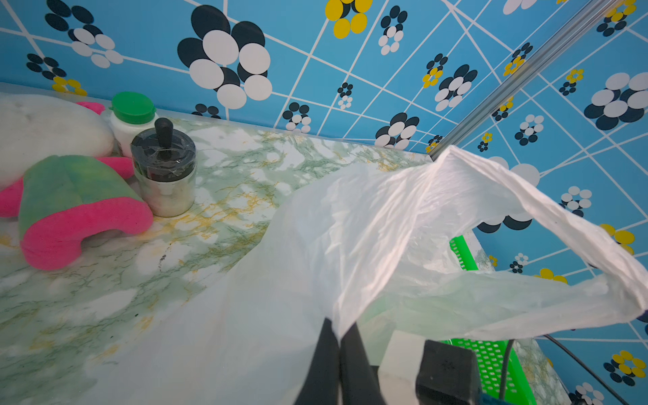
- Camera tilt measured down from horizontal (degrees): 49
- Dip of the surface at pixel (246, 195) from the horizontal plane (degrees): 0
